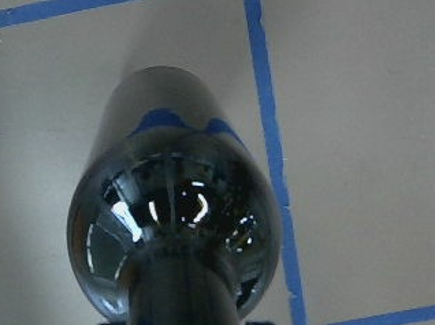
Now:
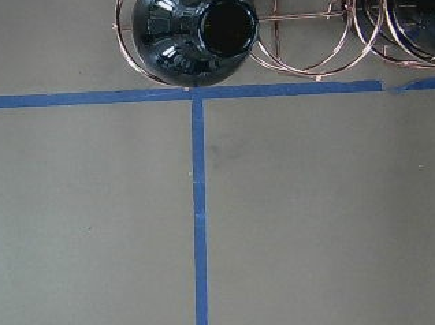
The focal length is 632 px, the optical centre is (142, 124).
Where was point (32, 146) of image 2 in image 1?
out of view
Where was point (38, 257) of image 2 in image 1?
out of view
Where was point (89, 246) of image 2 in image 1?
out of view
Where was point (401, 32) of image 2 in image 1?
out of view
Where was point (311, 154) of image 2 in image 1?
out of view
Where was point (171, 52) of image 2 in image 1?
out of view
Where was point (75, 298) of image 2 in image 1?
out of view
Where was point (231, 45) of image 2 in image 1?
out of view
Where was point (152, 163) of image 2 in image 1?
out of view
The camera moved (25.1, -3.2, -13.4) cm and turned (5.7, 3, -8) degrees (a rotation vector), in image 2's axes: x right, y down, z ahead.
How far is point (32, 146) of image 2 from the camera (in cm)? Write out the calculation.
Same point in image 1: out of view, so can't triangulate
Depth: about 52.1 cm
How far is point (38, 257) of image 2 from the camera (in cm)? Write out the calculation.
Same point in image 1: out of view, so can't triangulate
Depth: about 53.1 cm
